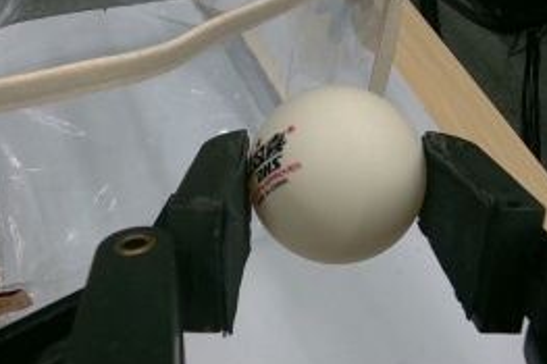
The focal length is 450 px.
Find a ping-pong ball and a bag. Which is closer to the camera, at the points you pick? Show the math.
Ping-pong ball: pixel (337, 157), depth ≈ 8.1 cm
Bag: pixel (59, 73), depth ≈ 12.2 cm
Comparison: 8.1 < 12.2
Answer: ping-pong ball
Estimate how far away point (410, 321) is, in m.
0.318
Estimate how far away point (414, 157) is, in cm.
8.8
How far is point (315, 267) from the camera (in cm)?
32.7
